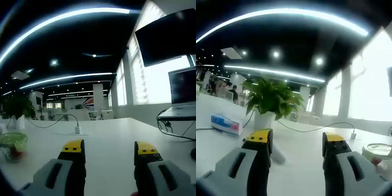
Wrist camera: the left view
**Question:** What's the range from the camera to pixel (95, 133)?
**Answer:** Somewhere near 53.2 centimeters.

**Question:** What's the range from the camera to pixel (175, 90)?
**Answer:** Somewhere near 36.2 centimeters.

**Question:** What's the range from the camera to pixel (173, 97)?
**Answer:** Somewhere near 37.3 centimeters.

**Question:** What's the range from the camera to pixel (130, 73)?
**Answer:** Somewhere near 217.6 centimeters.

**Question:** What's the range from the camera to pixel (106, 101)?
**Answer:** Somewhere near 502.2 centimeters.

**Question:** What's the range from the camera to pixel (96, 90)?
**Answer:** Somewhere near 494.6 centimeters.

